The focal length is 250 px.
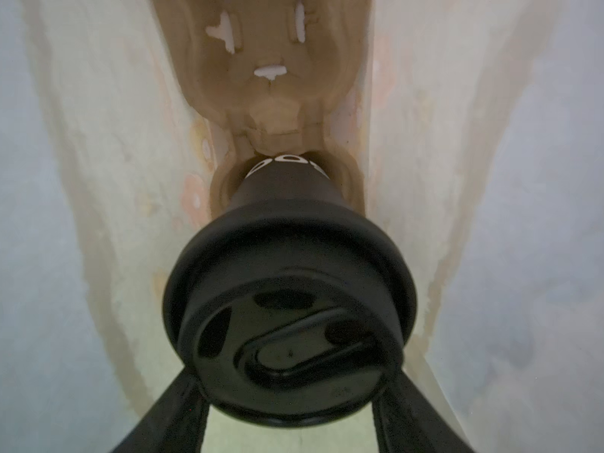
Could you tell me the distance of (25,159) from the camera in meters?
0.181

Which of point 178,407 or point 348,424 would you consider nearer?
point 178,407

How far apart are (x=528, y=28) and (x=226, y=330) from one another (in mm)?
250

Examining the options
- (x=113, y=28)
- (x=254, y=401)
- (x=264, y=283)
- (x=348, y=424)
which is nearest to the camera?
(x=264, y=283)

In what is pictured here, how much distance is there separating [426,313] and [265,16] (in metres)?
0.259

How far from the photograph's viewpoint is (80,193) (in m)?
0.194

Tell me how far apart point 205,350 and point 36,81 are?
22.1cm

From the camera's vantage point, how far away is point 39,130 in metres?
0.174

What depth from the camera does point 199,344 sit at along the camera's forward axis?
70mm

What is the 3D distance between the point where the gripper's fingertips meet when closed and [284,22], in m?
0.156

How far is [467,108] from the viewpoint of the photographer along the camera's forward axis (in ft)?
0.617

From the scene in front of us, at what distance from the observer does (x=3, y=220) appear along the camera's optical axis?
0.646 ft

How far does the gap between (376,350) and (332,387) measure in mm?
18

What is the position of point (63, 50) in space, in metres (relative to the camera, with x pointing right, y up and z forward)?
(-0.159, 0.110, 0.158)

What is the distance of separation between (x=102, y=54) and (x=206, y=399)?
20.6 cm

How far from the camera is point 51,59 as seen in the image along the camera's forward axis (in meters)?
0.159

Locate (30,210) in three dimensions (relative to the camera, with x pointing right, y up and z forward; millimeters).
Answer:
(-223, 13, 196)

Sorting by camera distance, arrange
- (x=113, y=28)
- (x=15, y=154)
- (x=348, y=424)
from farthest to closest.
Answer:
(x=348, y=424), (x=15, y=154), (x=113, y=28)

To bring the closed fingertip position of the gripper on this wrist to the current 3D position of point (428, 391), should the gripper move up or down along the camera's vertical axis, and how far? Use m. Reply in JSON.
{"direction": "down", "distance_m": 0.122}

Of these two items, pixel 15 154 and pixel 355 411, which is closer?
pixel 355 411

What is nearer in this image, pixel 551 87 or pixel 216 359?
pixel 216 359

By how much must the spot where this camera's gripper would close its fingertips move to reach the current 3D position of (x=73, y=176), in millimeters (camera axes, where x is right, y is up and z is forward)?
(-173, 84, 93)

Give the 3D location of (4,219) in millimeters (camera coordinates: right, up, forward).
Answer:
(-247, 5, 197)

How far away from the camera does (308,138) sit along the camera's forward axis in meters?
0.150

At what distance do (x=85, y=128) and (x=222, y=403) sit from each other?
205mm

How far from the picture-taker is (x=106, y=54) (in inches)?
6.31

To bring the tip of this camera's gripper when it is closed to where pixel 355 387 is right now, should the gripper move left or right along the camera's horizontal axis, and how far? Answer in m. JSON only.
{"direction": "right", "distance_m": 0.022}
